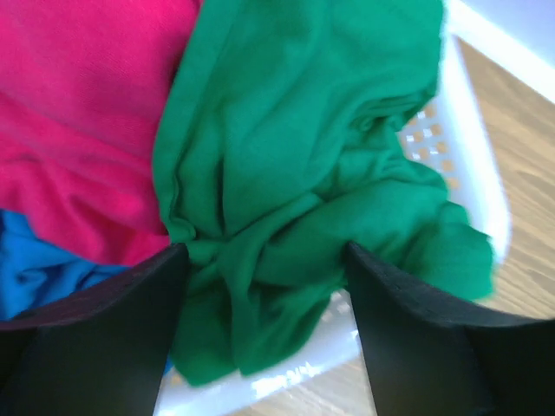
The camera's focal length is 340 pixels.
Input: The point at (152,169) vs the point at (165,228): is the first one nearer the camera? Yes or no?
Output: Yes
Input: Work out how far the point at (131,156) is from the camera's viewpoint. I need it in millimeters.
Output: 126
Input: Does the point at (472,19) appear closer to the camera than the point at (350,107) in this picture? Yes or no?
Output: No
Input: Which is more close to camera, the point at (65,341) or the point at (489,131)?
Output: point at (65,341)
